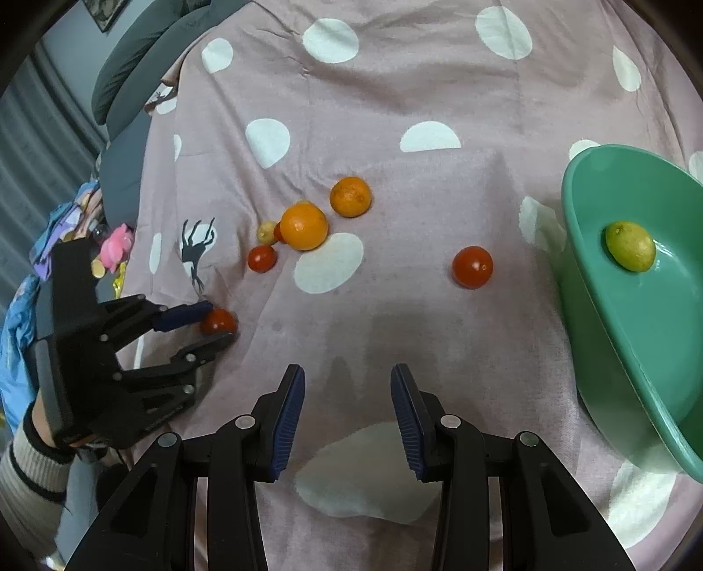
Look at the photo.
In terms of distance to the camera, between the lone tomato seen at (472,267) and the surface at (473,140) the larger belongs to the surface at (473,140).
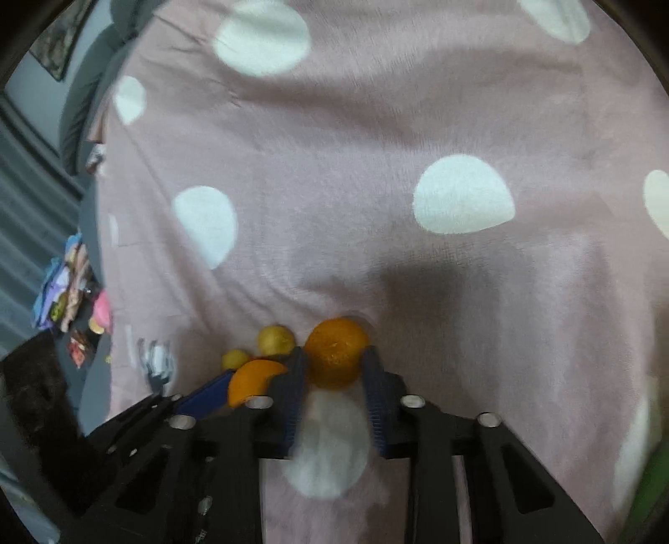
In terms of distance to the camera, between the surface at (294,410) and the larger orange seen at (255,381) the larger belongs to the larger orange seen at (255,381).
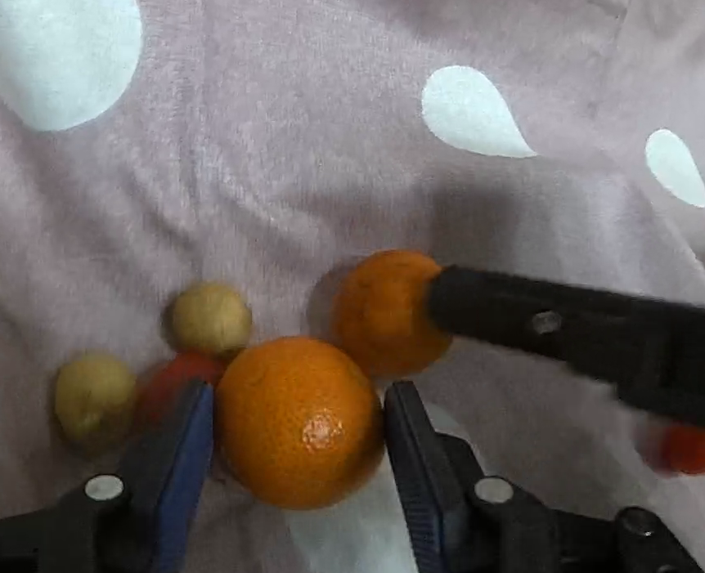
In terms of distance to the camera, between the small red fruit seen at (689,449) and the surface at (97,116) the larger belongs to the small red fruit seen at (689,449).
